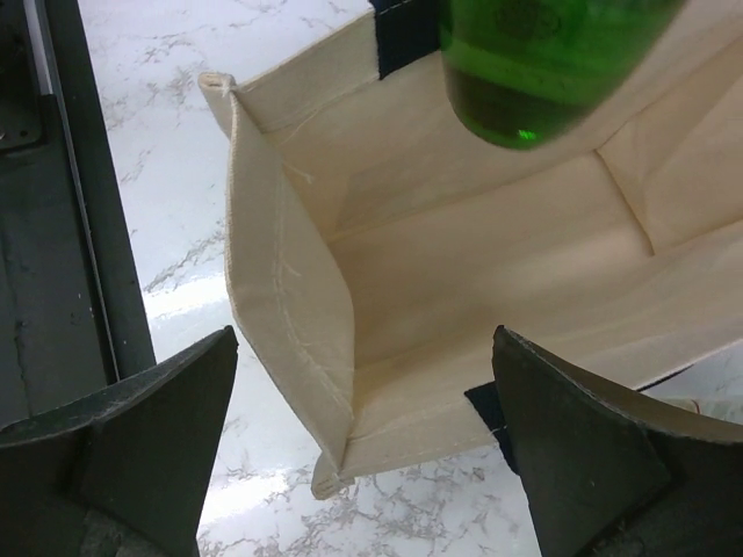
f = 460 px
- Which of the two, the canvas bag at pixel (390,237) or the navy strap at pixel (406,22), is closer to the fingers of the gripper?
Options: the canvas bag | the navy strap
- the navy strap
